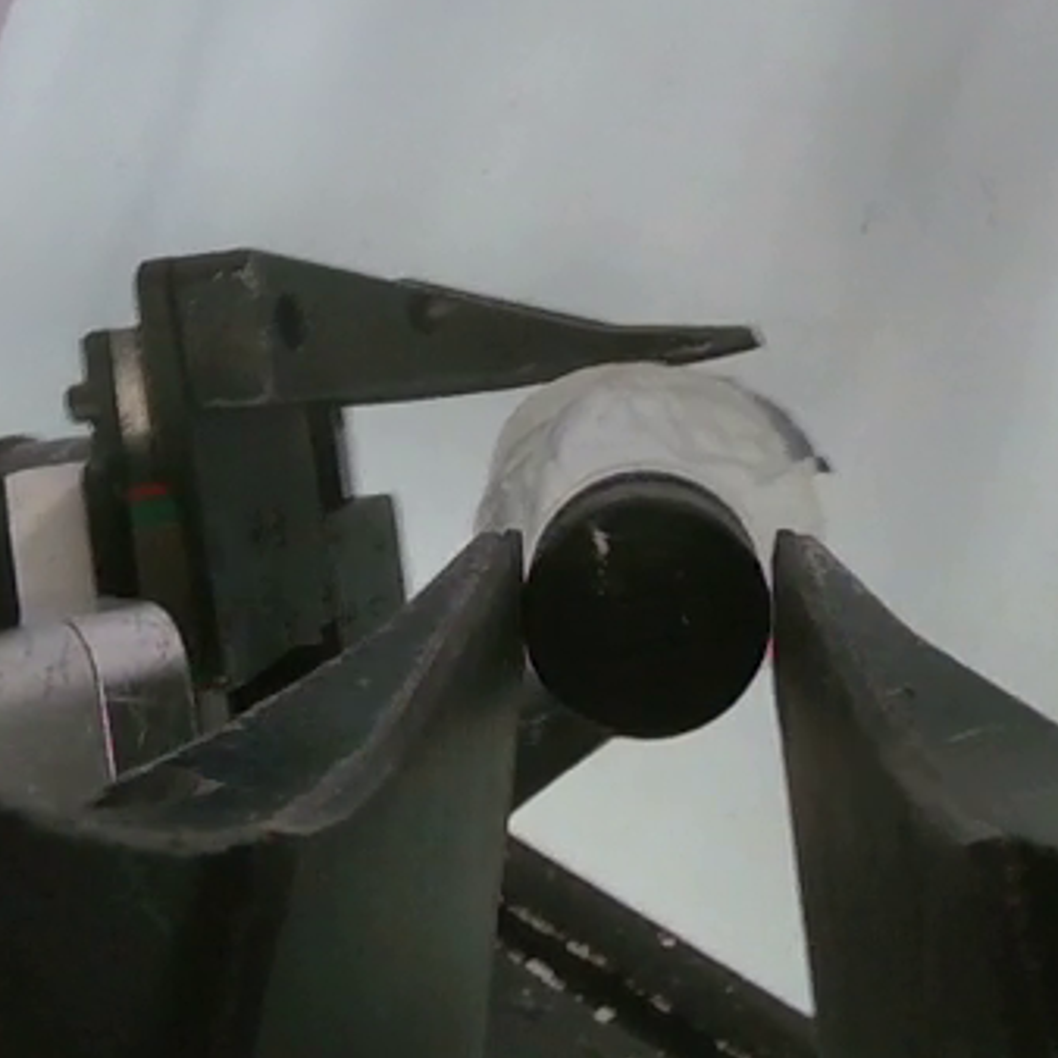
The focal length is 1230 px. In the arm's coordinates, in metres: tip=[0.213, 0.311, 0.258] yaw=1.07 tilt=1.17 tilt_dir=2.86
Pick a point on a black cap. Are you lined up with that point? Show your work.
Black cap: pixel (646, 593)
Where the gripper would land if lowered vertically: (646, 566)
Error right in the image ~ 0.007 m
Error up in the image ~ -0.005 m
Image right, in the arm's axes = (cos(yaw), sin(yaw)) = (cos(1.07), sin(1.07)) = (0.480, 0.877)
Image up, in the arm's axes = (-sin(yaw), cos(yaw)) = (-0.877, 0.480)
Move = error right * image right + error up * image up = 0.007 * (0.480, 0.877) + (-0.005) * (-0.877, 0.480) = (0.008, 0.004) m
Target = tip + move = (0.213, 0.311) + (0.008, 0.004) = (0.221, 0.315) m
Distance to move = sqrt(0.008**2 + 0.004**2) = 0.009 m
Lined up (within 0.02 m)? 0.009 < 0.02, so yes
